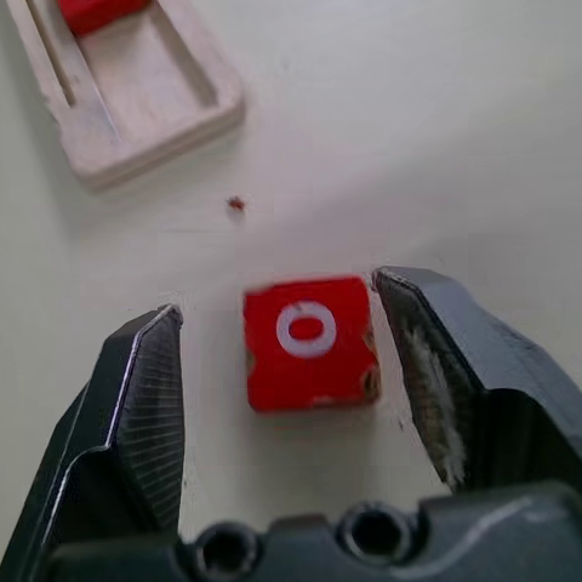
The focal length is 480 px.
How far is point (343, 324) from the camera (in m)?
0.116
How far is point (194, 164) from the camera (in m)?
0.150
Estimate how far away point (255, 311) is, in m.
0.121
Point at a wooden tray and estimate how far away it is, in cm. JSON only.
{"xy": [136, 91], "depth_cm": 15.9}
